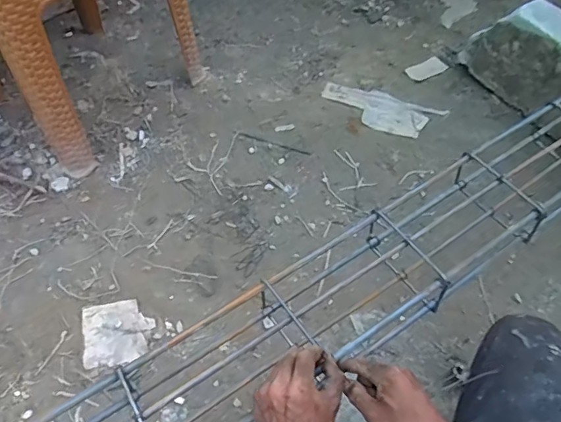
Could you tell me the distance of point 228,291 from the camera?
0.925 metres

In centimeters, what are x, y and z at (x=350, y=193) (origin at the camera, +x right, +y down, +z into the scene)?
(15.2, -3.8, 106.2)

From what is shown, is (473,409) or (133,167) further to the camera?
(133,167)

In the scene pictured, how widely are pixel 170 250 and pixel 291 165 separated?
1.088ft

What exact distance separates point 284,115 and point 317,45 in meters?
0.287

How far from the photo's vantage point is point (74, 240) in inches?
39.44

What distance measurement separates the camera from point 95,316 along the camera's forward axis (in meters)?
0.901

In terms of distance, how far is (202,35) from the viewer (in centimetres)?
144.7

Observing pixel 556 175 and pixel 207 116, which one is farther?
pixel 207 116

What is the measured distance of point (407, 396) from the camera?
49.6 cm

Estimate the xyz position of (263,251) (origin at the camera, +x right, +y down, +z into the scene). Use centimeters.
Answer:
(-3.3, 8.0, 97.3)

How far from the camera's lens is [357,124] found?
1164mm

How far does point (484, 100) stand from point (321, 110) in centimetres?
39.4

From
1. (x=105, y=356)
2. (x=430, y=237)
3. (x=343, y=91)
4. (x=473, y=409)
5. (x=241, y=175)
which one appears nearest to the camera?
(x=473, y=409)

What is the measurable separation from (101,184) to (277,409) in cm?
77.1

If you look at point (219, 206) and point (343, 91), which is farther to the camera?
point (343, 91)

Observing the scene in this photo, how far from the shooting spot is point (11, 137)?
1.179 m

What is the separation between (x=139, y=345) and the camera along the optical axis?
34.07 inches

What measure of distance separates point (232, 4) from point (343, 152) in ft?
2.209

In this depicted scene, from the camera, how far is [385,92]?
1232mm

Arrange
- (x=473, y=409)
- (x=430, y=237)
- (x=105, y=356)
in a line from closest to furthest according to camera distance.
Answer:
(x=473, y=409), (x=105, y=356), (x=430, y=237)

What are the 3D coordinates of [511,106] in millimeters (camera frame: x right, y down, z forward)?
(530, -239, 1127)

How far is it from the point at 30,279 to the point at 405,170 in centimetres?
79.9
